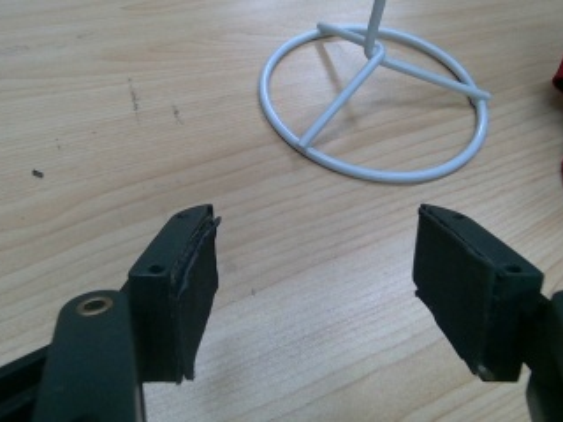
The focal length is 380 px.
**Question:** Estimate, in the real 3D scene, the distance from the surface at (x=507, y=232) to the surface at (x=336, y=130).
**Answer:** 9.9 cm

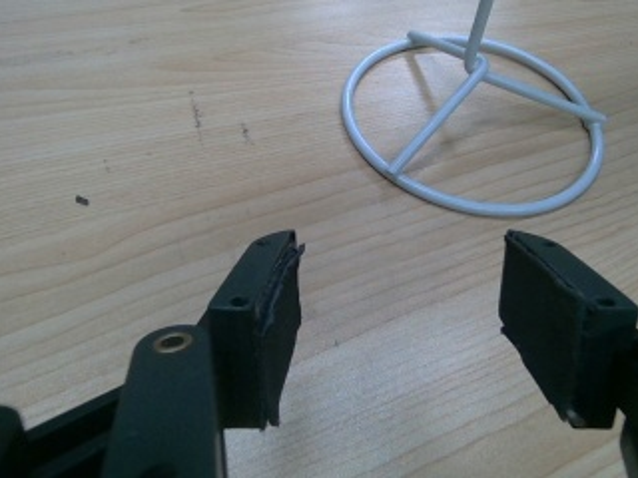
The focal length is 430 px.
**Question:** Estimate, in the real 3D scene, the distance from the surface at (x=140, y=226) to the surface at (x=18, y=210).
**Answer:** 5.0 cm

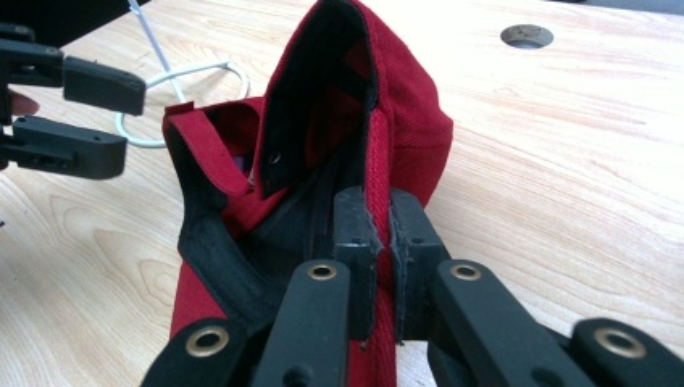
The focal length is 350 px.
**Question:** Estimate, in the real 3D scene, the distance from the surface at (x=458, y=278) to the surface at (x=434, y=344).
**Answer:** 1.7 cm

